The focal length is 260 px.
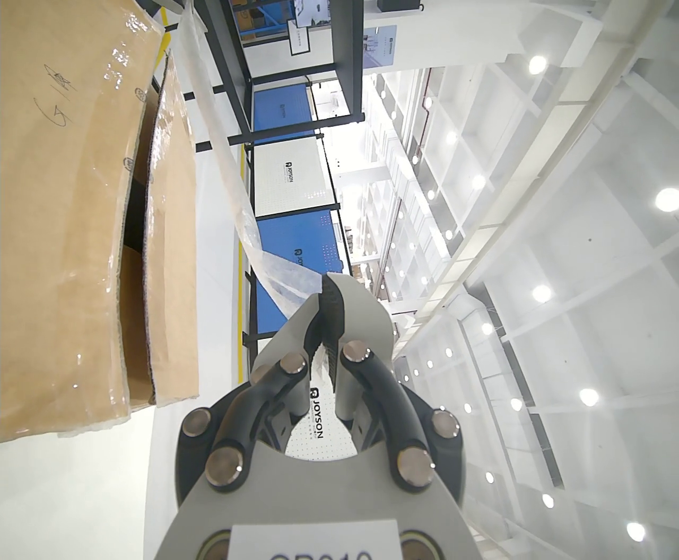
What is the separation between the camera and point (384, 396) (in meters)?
0.07

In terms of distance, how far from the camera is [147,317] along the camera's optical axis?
154mm

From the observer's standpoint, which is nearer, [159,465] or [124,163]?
[124,163]

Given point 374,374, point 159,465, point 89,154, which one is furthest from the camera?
point 159,465

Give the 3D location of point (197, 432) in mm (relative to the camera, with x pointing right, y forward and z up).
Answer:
(-34, 66, -38)

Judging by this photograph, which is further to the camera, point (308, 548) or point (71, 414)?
point (71, 414)

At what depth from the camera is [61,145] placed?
0.409 ft

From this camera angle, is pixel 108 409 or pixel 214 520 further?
pixel 108 409

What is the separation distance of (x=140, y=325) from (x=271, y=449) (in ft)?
0.49

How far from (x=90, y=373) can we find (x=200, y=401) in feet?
5.69

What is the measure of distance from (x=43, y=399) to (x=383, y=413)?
0.464ft

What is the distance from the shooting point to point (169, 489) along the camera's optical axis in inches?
47.68

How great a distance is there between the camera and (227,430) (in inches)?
2.48

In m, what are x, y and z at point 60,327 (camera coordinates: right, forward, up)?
(-0.123, 0.112, -0.020)

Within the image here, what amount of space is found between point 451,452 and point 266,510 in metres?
0.05

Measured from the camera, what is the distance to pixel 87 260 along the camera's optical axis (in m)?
0.13

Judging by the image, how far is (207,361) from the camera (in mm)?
1723

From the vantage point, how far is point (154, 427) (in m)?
1.19

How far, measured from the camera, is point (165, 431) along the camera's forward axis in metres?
1.25

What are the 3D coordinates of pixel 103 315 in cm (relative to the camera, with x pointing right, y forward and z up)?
(-12.0, 13.3, -1.7)

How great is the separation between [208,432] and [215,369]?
197.4cm

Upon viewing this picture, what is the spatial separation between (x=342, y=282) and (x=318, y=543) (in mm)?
82

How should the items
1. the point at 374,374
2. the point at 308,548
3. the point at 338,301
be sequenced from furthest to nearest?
1. the point at 338,301
2. the point at 374,374
3. the point at 308,548
